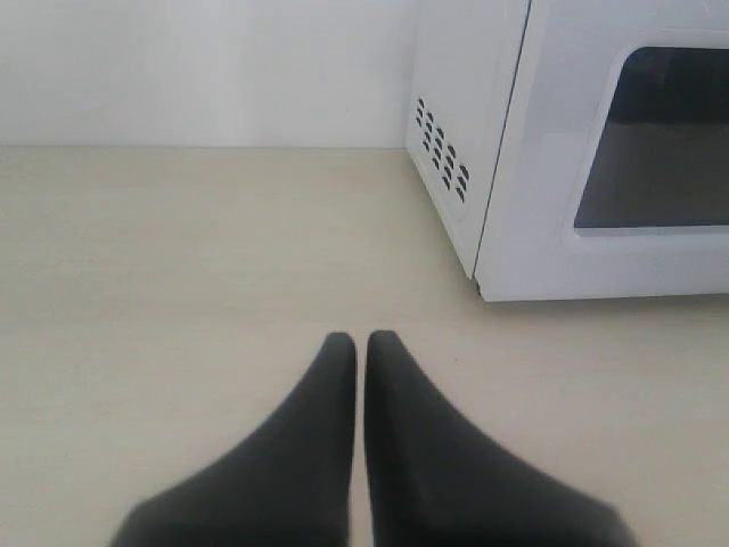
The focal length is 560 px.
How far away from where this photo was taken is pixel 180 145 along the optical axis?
0.65 metres

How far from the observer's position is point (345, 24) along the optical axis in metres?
0.59

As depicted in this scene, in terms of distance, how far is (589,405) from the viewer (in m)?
0.35

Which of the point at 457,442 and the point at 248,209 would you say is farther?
the point at 248,209

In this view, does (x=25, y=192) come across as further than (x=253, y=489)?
Yes

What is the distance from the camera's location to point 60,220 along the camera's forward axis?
50.5 cm

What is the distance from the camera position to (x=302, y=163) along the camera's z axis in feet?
2.08

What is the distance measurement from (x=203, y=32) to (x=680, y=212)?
470 millimetres

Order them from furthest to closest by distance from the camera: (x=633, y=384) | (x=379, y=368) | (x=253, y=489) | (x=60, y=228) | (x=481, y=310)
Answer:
1. (x=60, y=228)
2. (x=481, y=310)
3. (x=633, y=384)
4. (x=379, y=368)
5. (x=253, y=489)

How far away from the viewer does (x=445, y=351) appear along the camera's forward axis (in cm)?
38.6

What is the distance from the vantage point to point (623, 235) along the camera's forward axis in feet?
1.30

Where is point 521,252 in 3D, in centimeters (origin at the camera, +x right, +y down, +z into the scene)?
(11.0, 0.3, 38.9)

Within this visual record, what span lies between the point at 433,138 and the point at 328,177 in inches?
5.16

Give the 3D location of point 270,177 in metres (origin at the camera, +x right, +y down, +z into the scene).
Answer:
(-0.098, -0.076, 0.599)

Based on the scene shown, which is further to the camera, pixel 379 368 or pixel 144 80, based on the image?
pixel 144 80

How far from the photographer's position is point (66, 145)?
634mm

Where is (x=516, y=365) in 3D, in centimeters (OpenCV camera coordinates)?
(10.3, 7.8, 37.7)

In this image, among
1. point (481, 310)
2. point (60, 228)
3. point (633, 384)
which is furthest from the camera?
point (60, 228)

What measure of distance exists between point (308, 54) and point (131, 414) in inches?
16.43

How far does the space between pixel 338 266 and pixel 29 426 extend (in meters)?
0.24

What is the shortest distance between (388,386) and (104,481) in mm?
261

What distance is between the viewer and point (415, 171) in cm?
63.2

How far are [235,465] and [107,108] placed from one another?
24.91 inches
